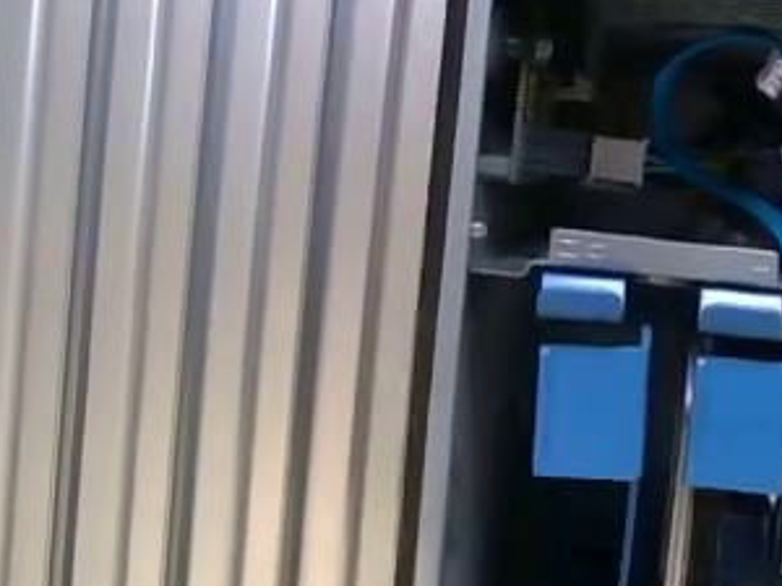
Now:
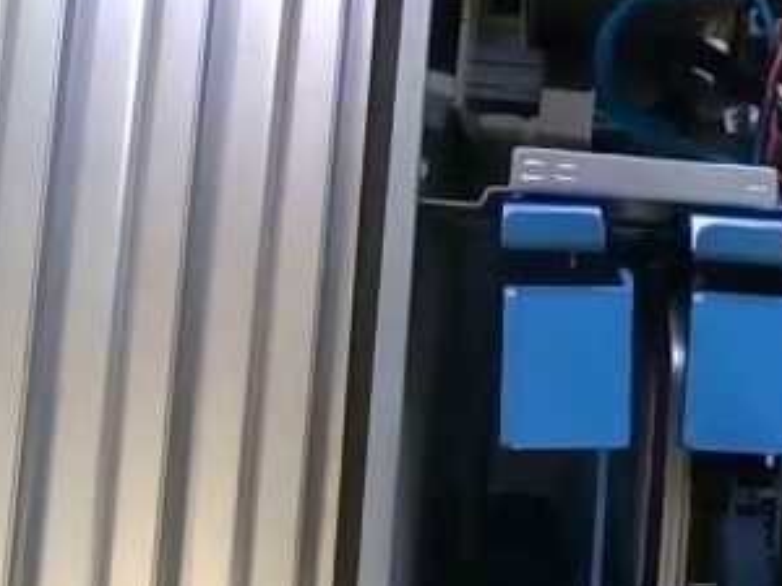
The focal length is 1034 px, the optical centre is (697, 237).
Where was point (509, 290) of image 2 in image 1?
[544, 349]
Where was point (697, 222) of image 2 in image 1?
[705, 297]
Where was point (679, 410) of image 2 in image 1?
[687, 445]
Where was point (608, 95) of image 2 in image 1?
[662, 139]
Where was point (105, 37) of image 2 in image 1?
[243, 39]
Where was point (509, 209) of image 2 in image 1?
[547, 280]
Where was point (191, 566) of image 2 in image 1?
[312, 497]
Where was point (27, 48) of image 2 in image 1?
[179, 48]
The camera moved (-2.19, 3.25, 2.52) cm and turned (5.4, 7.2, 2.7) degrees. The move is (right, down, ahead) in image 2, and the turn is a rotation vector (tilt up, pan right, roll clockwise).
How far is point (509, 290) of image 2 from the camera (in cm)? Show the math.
In image 1: (544, 349)
Lens distortion: small
Without the rotation = (544, 349) rotated by (-5.4, -7.2, -2.7) degrees = (413, 464)
Disparity in y = 464 - 290 = 174 px
Pixels from centre = 464 - 237 = 227 px
Depth = (focal length * move down - pixels from centre * move ahead) / disparity = (1034 * 3.25 - 227 * 2.52) / 174 = (3360.5 - 572.04) / 174 = 2788.46 / 174 = 16.0 cm
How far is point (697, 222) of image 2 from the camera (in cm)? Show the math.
In image 1: (705, 297)
Lens distortion: small
Without the rotation = (705, 297) rotated by (-5.4, -7.2, -2.7) degrees = (579, 399)
Disparity in y = 399 - 222 = 177 px
Pixels from centre = 399 - 237 = 162 px
Depth = (focal length * move down - pixels from centre * move ahead) / disparity = (1034 * 3.25 - 162 * 2.52) / 177 = (3360.5 - 408.24) / 177 = 2952.26 / 177 = 16.7 cm
